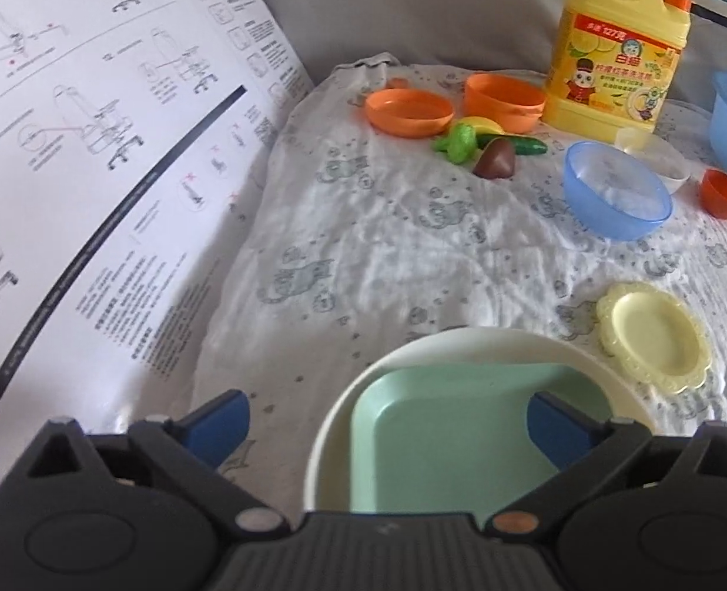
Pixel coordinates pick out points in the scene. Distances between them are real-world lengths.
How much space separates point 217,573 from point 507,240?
31.1 centimetres

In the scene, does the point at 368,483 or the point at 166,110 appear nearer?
the point at 368,483

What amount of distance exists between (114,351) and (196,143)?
196 mm

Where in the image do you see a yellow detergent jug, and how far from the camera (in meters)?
(617, 58), 0.364 meters

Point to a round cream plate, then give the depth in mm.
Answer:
[476, 340], 239 mm

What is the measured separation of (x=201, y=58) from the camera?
37.7cm

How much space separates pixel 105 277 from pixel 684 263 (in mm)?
461

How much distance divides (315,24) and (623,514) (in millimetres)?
672

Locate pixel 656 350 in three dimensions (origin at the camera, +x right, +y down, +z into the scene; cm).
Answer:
(20.1, 3.9, 25.1)

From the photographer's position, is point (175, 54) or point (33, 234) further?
point (175, 54)

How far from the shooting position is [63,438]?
79 millimetres

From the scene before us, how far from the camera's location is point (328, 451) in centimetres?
19.9

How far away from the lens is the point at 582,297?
0.928 ft

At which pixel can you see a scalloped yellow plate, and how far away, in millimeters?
(656, 337), 258 millimeters

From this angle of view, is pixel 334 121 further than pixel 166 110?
Yes

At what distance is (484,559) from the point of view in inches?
2.03

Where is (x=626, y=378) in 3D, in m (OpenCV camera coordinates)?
(0.167, 0.054, 0.239)

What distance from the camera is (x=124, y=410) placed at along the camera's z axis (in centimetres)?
24.0

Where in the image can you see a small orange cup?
(723, 193)

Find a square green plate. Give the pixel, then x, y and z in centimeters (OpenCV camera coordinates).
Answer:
(441, 428), at (4.0, 6.9, 21.6)

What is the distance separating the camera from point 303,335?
0.26 meters

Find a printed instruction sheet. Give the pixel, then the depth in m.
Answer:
(59, 146), 0.238 m

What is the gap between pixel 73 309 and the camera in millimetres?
229
